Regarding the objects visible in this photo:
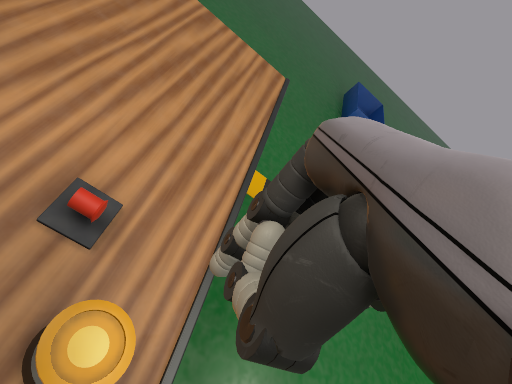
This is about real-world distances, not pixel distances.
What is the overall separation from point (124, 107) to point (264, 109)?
1.530 feet

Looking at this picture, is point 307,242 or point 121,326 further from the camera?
point 121,326

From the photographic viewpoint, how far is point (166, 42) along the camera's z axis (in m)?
0.882

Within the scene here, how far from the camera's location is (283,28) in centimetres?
350.7

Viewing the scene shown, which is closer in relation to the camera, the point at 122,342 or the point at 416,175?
the point at 416,175

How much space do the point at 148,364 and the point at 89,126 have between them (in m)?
0.448

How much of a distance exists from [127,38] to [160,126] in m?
0.274

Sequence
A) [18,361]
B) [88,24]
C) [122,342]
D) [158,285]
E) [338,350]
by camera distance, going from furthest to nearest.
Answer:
1. [338,350]
2. [88,24]
3. [158,285]
4. [18,361]
5. [122,342]

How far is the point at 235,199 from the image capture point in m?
0.759

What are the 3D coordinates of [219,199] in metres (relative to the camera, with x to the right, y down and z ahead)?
(-0.085, 0.017, 0.723)

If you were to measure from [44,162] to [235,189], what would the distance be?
0.393 meters

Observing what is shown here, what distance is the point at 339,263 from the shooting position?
74 millimetres

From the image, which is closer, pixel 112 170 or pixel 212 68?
pixel 112 170

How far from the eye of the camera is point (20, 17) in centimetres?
64.0

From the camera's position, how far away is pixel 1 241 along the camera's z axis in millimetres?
446

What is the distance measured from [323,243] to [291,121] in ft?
8.700

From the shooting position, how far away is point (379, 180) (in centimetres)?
7.3

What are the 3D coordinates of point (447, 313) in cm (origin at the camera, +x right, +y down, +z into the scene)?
(3.0, 1.9, 4.9)

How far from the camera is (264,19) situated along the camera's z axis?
130.51 inches

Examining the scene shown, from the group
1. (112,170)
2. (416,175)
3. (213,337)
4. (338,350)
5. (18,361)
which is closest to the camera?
(416,175)

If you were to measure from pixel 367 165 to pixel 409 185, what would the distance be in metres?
0.018

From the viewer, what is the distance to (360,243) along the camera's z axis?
73 millimetres

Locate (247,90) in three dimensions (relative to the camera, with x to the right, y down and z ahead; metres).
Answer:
(-0.028, -0.330, 1.012)
